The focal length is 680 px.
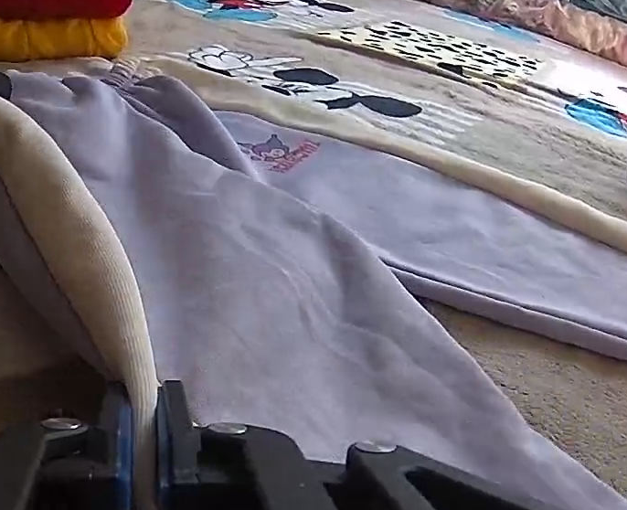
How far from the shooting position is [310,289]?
0.799ft

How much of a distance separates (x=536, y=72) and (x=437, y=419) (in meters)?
0.80

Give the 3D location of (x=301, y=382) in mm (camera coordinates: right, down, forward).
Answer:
(-3, 39, 208)

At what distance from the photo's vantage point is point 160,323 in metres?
0.21

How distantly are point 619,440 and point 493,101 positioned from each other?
484 mm

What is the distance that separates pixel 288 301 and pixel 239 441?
0.445 feet

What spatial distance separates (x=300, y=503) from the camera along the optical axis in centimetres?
7.8

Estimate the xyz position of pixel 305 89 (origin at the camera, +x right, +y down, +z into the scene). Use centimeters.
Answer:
(-0.4, -14.9, 60.8)

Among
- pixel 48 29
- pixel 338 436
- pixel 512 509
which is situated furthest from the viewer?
pixel 48 29

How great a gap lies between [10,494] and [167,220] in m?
0.19

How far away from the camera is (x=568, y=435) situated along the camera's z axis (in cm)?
24.9

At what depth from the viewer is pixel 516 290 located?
1.086 ft

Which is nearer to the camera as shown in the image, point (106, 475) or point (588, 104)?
point (106, 475)

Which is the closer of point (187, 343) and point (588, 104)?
point (187, 343)

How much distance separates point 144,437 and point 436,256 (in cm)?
24.0

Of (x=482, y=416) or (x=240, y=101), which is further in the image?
(x=240, y=101)

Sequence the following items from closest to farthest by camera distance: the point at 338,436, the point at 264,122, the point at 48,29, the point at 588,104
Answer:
the point at 338,436 → the point at 264,122 → the point at 48,29 → the point at 588,104

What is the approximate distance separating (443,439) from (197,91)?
0.39m

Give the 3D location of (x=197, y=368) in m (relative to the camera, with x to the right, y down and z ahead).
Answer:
(-0.034, 0.034, 0.201)

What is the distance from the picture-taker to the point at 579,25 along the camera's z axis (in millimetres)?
1189

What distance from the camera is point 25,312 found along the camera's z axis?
0.25m

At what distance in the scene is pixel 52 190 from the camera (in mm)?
169

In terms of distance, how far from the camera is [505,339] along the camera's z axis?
0.980ft
